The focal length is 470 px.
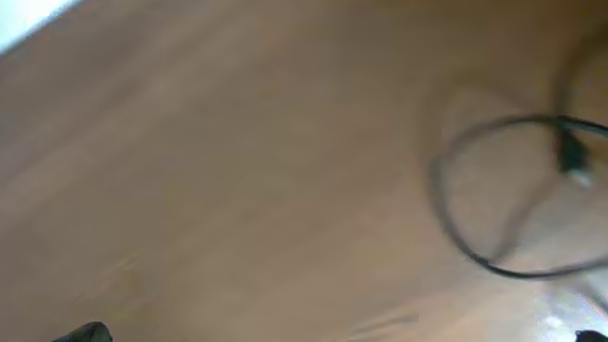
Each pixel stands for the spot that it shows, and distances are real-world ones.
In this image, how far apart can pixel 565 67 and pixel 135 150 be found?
1.302ft

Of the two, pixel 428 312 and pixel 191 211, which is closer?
pixel 428 312

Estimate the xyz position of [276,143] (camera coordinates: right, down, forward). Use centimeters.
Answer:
(-2.4, -2.5, 43.1)

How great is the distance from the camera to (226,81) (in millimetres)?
446

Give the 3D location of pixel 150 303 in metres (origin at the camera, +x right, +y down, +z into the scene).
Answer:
(-0.139, 0.122, 0.439)

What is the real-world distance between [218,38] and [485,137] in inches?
10.30

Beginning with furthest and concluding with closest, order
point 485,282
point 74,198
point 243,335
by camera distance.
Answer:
point 74,198 → point 243,335 → point 485,282

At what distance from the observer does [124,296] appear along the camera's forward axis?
44.5 cm

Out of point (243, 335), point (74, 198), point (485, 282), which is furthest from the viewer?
point (74, 198)

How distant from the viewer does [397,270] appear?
40.0 cm

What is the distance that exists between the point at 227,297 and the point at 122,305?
10.1cm

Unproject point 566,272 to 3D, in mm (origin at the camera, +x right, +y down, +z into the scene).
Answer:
(222, 85, 374)

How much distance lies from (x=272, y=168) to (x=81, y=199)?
0.187m

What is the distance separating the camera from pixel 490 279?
0.385 meters

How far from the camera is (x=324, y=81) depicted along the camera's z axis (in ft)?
1.405

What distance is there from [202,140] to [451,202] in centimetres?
23.2

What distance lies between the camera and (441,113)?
1.332 feet

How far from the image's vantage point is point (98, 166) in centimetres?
46.1

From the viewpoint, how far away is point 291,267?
0.418m

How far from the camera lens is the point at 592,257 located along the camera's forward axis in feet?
1.217

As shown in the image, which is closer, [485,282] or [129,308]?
[485,282]

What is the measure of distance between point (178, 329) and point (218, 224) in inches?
4.02

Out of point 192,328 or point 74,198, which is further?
point 74,198
